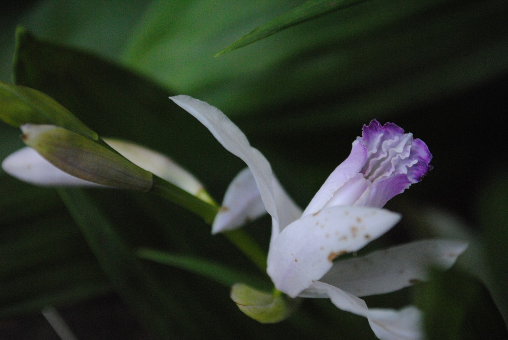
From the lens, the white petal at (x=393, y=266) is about 5 inches away.
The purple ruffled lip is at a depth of 4 inches.
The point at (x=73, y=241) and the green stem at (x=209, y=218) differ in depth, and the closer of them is the green stem at (x=209, y=218).
